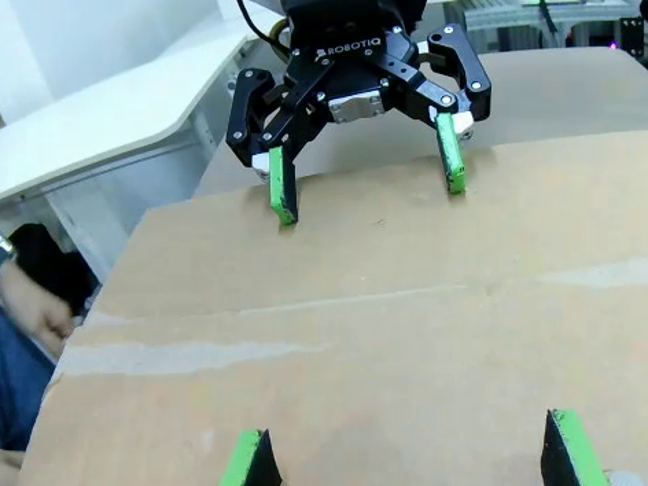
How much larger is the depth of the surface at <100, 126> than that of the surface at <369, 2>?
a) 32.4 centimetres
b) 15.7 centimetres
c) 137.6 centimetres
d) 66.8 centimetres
d

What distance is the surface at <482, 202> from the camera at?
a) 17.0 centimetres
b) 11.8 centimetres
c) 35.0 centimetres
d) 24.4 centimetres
d

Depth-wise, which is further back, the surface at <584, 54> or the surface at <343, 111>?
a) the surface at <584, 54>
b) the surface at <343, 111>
a

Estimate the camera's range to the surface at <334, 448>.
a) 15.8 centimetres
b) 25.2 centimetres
a

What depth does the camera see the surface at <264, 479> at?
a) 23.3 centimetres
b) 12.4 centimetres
b

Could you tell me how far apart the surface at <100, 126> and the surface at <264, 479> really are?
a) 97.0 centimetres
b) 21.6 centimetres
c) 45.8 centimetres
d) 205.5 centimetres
a

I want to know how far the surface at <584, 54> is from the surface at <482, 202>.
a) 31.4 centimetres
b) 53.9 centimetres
b

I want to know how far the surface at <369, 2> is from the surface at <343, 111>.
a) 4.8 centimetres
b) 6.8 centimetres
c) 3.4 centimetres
b

